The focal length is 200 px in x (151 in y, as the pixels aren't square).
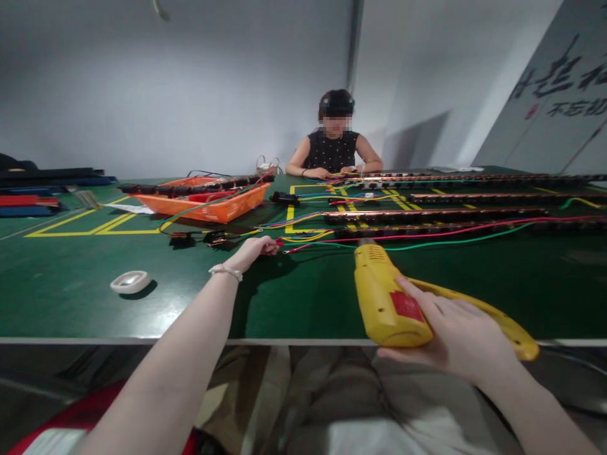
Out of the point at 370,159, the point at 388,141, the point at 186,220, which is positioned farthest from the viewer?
the point at 388,141

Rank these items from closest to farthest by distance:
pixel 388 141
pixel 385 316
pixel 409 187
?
1. pixel 385 316
2. pixel 409 187
3. pixel 388 141

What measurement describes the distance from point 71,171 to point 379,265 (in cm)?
171.3

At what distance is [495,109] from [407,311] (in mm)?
3635

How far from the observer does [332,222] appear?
59.7 cm

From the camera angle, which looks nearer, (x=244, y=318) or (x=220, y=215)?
(x=244, y=318)

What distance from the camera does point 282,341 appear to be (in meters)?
0.266

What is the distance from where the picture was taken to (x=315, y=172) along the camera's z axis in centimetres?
106.1

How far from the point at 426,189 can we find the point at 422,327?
33.74 inches

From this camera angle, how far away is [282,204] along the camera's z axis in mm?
762

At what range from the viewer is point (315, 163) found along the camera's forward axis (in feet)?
4.368

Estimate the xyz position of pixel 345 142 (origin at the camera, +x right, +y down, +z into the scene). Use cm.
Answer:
(25.5, -70.2, 126.7)

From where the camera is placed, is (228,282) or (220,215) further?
(220,215)

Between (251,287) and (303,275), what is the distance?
0.096 m

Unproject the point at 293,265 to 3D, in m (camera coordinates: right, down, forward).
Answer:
(-0.022, 0.104, 0.414)

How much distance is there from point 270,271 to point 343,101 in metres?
1.213

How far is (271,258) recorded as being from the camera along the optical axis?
434 millimetres

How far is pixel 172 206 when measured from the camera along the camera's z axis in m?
0.669

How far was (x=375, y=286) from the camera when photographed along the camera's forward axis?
10.98 inches

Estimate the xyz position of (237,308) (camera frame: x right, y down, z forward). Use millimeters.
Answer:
(-102, 167, 308)

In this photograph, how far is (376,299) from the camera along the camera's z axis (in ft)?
0.848

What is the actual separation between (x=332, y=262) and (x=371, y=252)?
0.318 ft

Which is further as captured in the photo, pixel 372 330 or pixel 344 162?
pixel 344 162
